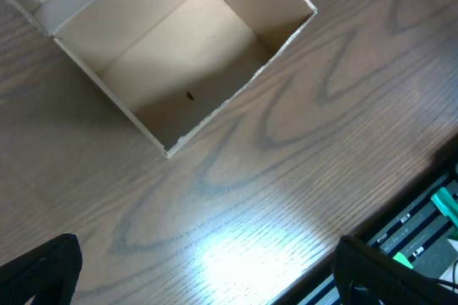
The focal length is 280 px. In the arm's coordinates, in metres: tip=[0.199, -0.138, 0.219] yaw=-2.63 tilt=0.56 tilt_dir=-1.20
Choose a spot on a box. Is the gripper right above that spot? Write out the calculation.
Box: at (171, 54)
Spot straight below the gripper: (186, 201)
Offset right in the picture ≈ -0.020 m
Offset up in the picture ≈ 0.176 m
Picture right, in the arm's axes = (cos(yaw), sin(yaw)) = (cos(-2.63), sin(-2.63)) = (-0.872, -0.490)
Picture up, in the arm's axes = (-sin(yaw), cos(yaw)) = (0.490, -0.872)
Move = offset right × picture right + offset up × picture up = -0.020 × (-0.872, -0.490) + 0.176 × (0.490, -0.872) = (0.104, -0.144) m
Target = tip + move = (0.199, -0.138) + (0.104, -0.144) = (0.303, -0.282) m
Length of the move = √(0.104² + (-0.144)²) = 0.178 m
Lined up (within 0.02 m)? 0.178 ≥ 0.02, so no
